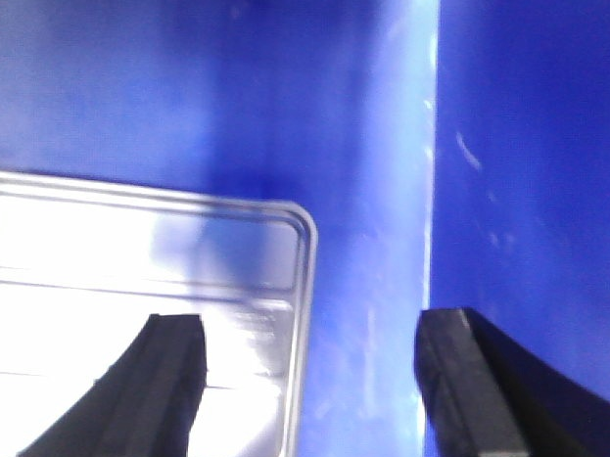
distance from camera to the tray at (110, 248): 23.3 cm.
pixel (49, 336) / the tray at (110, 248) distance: 4.8 cm.
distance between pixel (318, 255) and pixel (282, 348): 4.8 cm.
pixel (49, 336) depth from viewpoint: 22.8 cm.
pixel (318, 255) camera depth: 24.2 cm.
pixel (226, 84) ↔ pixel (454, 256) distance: 14.2 cm.
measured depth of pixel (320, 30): 24.3 cm.
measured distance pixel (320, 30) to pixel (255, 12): 3.4 cm.
